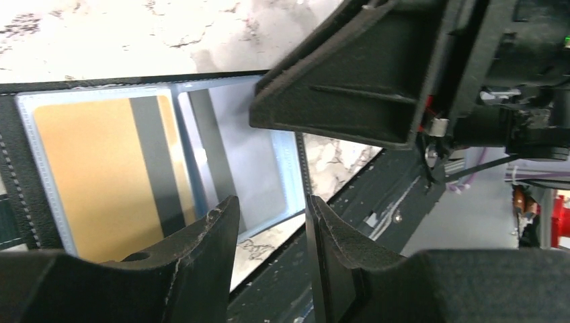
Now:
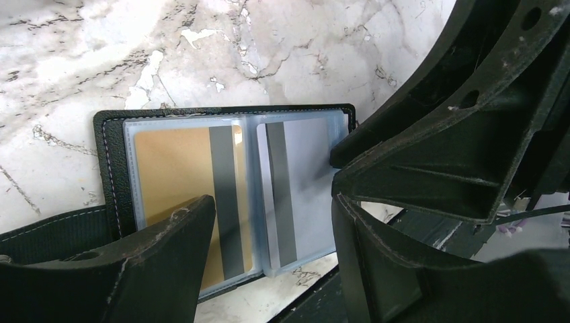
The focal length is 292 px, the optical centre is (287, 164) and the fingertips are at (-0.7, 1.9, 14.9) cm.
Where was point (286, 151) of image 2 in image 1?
[215, 117]
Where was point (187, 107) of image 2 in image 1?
[98, 78]
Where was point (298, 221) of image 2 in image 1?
[238, 181]
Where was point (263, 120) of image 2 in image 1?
[191, 88]
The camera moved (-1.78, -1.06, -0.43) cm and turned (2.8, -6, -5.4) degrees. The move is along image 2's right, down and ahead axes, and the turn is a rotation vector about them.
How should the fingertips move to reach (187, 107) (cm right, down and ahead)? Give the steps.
In image 1: (98, 78)
Lens distortion: small
Corrected for the turn = (98, 78) rotated by (-2.8, 6, 5.4) degrees = (148, 83)
Parallax in x = 148 - 187 = -39 px
Pixels from centre = 148 - 287 = -139 px
Depth = (focal length * move right - pixels from centre * move ahead) / parallax = (292 * (-1.78) - (-139) * (-0.43)) / (-39) = (-519.76 - 59.77) / (-39) = -579.53 / (-39) = 14.9 cm
Right of the camera = (x - centre x) * depth / focal length = (187 - 287) * 14.9 / 292 = -5.1 cm
Down from the camera = (y - centre y) * depth / focal length = (107 - 164) * 14.9 / 292 = -2.9 cm
From the fingertips = (right, down, depth) - fingertips = (-5.1, -2.9, 14.9) - (-0.7, 1.9, 14.9) = (-4.4, -4.8, 0.0) cm
Is that point where the fingertips would close? no
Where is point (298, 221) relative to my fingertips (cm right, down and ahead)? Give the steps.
In image 1: (238, 181)
Lens distortion: small
Corrected for the turn = (238, 181) rotated by (-2.8, 6, 5.4) degrees = (267, 192)
Parallax in x = 267 - 298 = -31 px
Pixels from centre = 267 - 287 = -20 px
Depth = (focal length * move right - pixels from centre * move ahead) / parallax = (292 * (-1.78) - (-20) * (-0.43)) / (-31) = (-519.76 - 8.6) / (-31) = -528.36 / (-31) = 17.0 cm
Right of the camera = (x - centre x) * depth / focal length = (298 - 287) * 17.0 / 292 = 0.6 cm
Down from the camera = (y - centre y) * depth / focal length = (221 - 164) * 17.0 / 292 = 3.3 cm
From the fingertips = (right, down, depth) - fingertips = (0.6, 3.3, 17.0) - (-0.7, 1.9, 14.9) = (1.3, 1.4, 2.1) cm
Is that point where the fingertips would close? no
